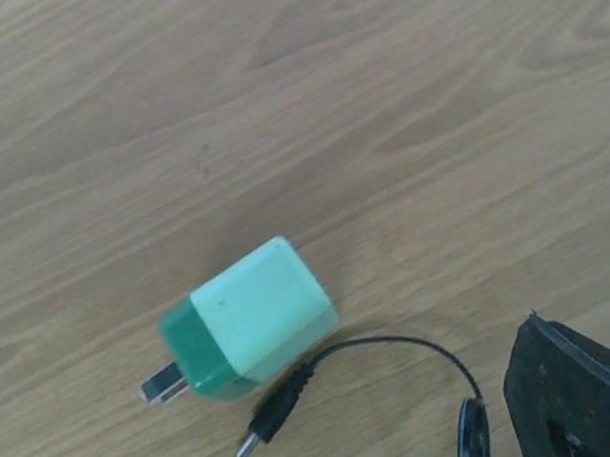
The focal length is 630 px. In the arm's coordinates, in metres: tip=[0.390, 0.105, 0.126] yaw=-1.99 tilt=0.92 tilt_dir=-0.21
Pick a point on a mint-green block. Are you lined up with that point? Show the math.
Mint-green block: at (265, 311)
Going straight down, the gripper lands at: (334, 399)
Error right in the picture ≈ -0.012 m
Error up in the picture ≈ 0.021 m
Picture right, in the arm's axes = (cos(yaw), sin(yaw)) = (cos(-1.99), sin(-1.99)) = (-0.407, -0.913)
Picture up, in the arm's axes = (-sin(yaw), cos(yaw)) = (0.913, -0.407)
Move = error right × picture right + error up × picture up = -0.012 × (-0.407, -0.913) + 0.021 × (0.913, -0.407) = (0.024, 0.002) m
Target = tip + move = (0.390, 0.105) + (0.024, 0.002) = (0.414, 0.107) m
Distance to move = √(0.024² + 0.002²) = 0.024 m
Lined up (within 0.02 m)? 0.024 ≥ 0.02, so no
